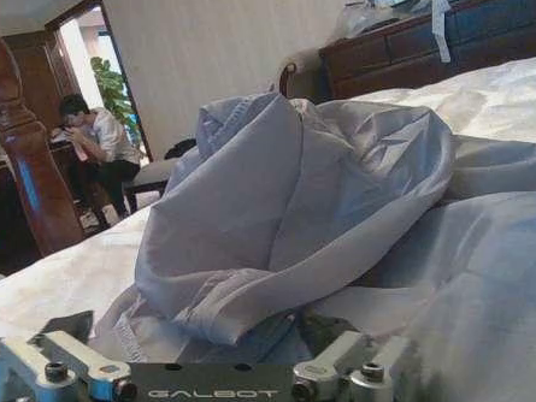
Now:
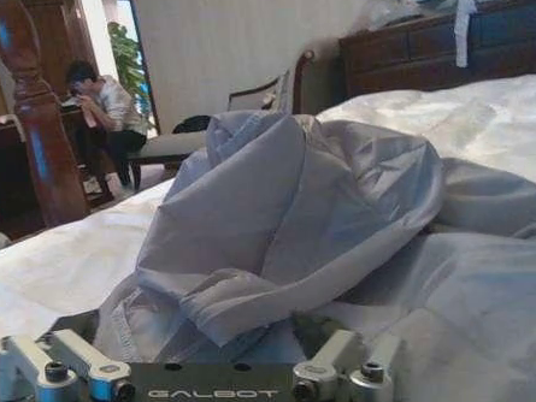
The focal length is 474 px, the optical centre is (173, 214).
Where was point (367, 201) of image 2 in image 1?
[375, 178]
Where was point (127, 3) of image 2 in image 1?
[107, 38]
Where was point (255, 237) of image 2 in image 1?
[260, 228]
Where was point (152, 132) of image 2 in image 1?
[144, 161]
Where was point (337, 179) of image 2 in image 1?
[341, 159]
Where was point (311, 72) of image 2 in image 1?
[295, 85]
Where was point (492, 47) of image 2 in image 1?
[470, 42]
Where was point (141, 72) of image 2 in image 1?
[128, 103]
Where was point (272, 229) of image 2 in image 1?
[277, 217]
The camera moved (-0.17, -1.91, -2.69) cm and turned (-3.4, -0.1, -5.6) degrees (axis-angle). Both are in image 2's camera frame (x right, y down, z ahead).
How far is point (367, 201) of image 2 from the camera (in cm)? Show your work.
Match in image 1: (375, 178)
Lens distortion: small
With the camera's turn undone = (375, 178) rotated by (3.4, 0.1, 5.6) degrees = (381, 170)
Shift in y = 170 - 201 = -31 px
Pixels from centre = 170 - 214 = -44 px
Depth = (focal length · move down - pixels from centre · move ahead) / shift = (474 · (-1.91) - (-44) · (-2.69)) / (-31) = (-905.34 - 118.36) / (-31) = -1023.7 / (-31) = 33.0 cm
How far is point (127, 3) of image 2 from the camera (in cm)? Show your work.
Match in image 1: (107, 38)
Lens distortion: small
With the camera's turn undone = (107, 38) rotated by (3.4, 0.1, 5.6) degrees = (126, 0)
Shift in y = 0 - 3 = -3 px, too small to triangulate
Estimated depth ≈ 464.9 cm
